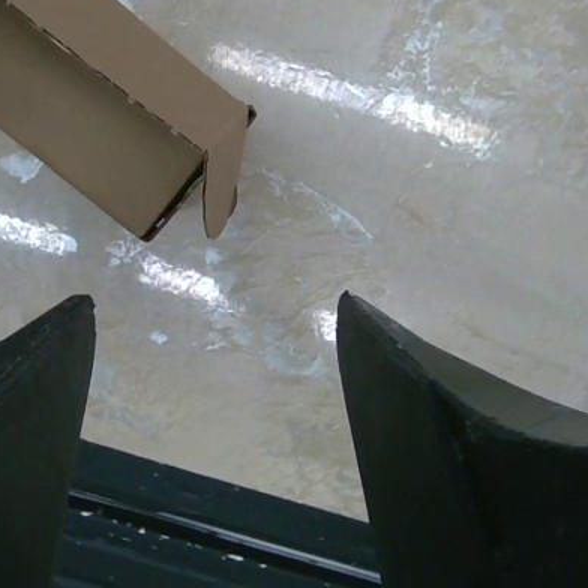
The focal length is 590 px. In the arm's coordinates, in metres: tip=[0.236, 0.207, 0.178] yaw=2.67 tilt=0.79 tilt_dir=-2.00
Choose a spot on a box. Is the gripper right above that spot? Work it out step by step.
Box: pixel (15, 39)
Spot straight below the gripper: (231, 242)
Offset right in the picture ≈ -0.070 m
Offset up in the picture ≈ 0.081 m
Picture right, in the arm's axes = (cos(yaw), sin(yaw)) = (cos(2.67), sin(2.67)) = (-0.891, 0.454)
Picture up, in the arm's axes = (-sin(yaw), cos(yaw)) = (-0.454, -0.891)
Move = offset right × picture right + offset up × picture up = -0.070 × (-0.891, 0.454) + 0.081 × (-0.454, -0.891) = (0.026, -0.104) m
Goal = tip + move = (0.236, 0.207) + (0.026, -0.104) = (0.262, 0.103) m
Length of the move = √(0.026² + (-0.104)²) = 0.107 m
Lined up (within 0.02 m)? 0.107 ≥ 0.02, so no
